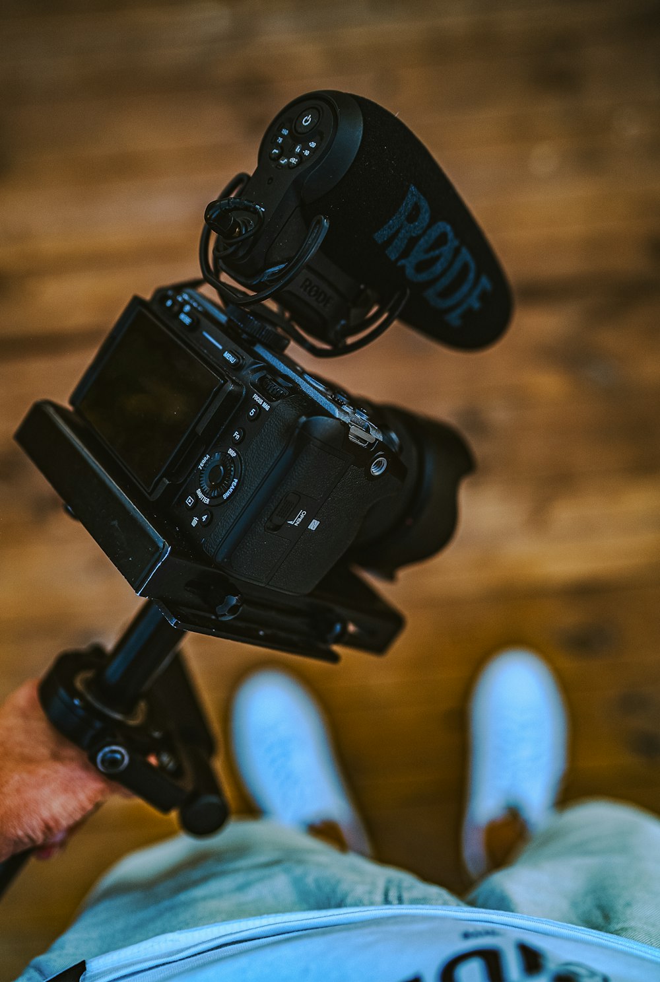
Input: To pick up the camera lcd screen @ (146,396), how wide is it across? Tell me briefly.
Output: About 6.6 cm.
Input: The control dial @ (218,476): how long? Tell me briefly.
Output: Around 2.4 cm, longest side.
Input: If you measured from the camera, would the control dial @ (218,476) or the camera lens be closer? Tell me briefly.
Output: The control dial is the nearer one.
